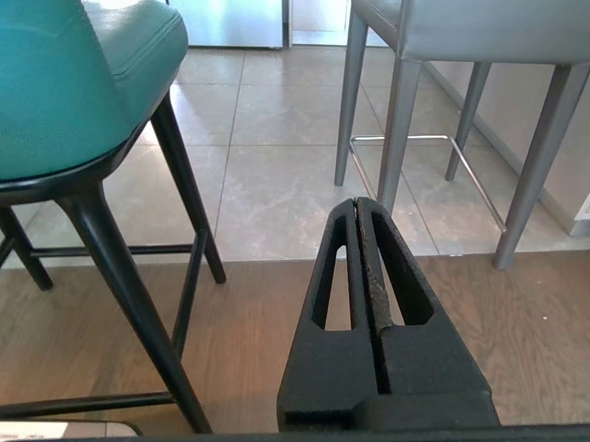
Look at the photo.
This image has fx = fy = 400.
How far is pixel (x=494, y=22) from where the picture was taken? 62 cm.
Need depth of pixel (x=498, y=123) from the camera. 139 cm.
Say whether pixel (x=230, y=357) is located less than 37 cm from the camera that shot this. No.
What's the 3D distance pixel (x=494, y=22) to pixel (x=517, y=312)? 64 cm.
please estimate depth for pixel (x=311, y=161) 141 cm.
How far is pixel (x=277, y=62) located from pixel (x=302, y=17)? 37 cm.
